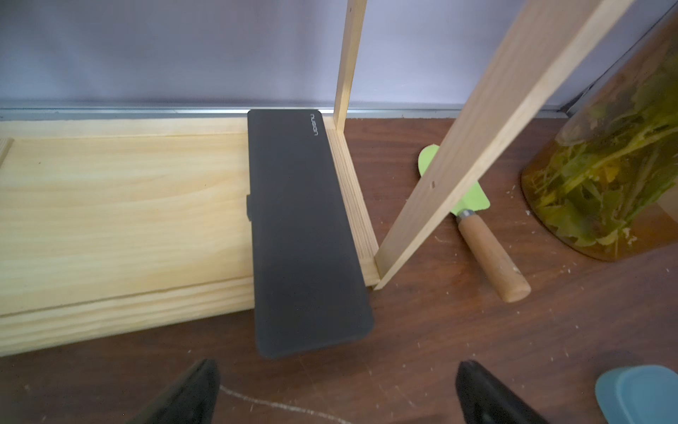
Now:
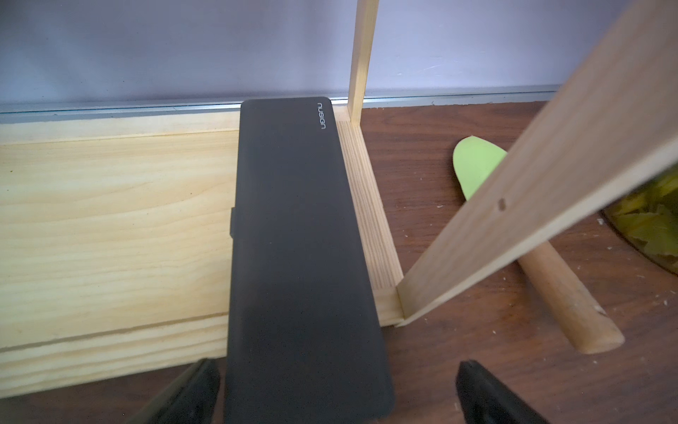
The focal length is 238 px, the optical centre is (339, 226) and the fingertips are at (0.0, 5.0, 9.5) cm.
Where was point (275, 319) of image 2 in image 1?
[288, 276]
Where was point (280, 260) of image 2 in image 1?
[288, 234]
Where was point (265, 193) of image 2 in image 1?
[273, 184]
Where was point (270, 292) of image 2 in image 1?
[283, 257]
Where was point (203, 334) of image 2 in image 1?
[227, 292]
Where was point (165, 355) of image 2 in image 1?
[197, 307]
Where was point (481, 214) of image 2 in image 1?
[427, 192]
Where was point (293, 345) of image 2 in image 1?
[303, 293]
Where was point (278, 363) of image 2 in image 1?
[293, 305]
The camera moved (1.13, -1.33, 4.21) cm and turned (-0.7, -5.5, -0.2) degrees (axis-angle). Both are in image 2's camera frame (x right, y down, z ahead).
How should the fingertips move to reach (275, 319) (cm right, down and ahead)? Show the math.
Match in image 1: (288, 276)
Lens distortion: small
Corrected for the turn = (288, 276) rotated by (0.7, 5.5, 0.2) degrees = (311, 272)
Shift in y = 272 - 319 = -47 px
Pixels from centre = 272 - 226 = 46 px
Depth = (focal length · move down - pixels from centre · move ahead) / shift = (238 · (-1.33) - 46 · 4.21) / (-47) = (-316.54 - 193.66) / (-47) = -510.2 / (-47) = 10.9 cm
Right of the camera ≈ -2.9 cm
Down from the camera ≈ 4.0 cm
Offset = (right, down, depth) - fingertips = (-2.9, 4.0, 10.9) - (0.0, 5.0, 9.5) = (-2.9, -1.0, 1.4) cm
Would the fingertips close on that exact spot? no
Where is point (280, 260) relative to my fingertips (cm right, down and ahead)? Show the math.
Match in image 1: (288, 234)
Lens distortion: small
Corrected for the turn = (288, 234) rotated by (0.7, 5.5, 0.2) degrees = (311, 231)
Shift in x = 311 - 280 = 31 px
Pixels from centre = 311 - 339 = -28 px
Depth = (focal length · move right - pixels from centre · move ahead) / shift = (238 · 1.13 - (-28) · 4.21) / 31 = (268.94 - (-117.88)) / 31 = 386.82 / 31 = 12.5 cm
Right of the camera = (x - centre x) · depth / focal length = (280 - 339) · 12.5 / 238 = -3.1 cm
Down from the camera = (y - centre y) · depth / focal length = (260 - 226) · 12.5 / 238 = 1.8 cm
Offset = (right, down, depth) - fingertips = (-3.1, 1.8, 12.5) - (0.0, 5.0, 9.5) = (-3.1, -3.2, 3.0) cm
Would the fingertips close on that exact spot? no
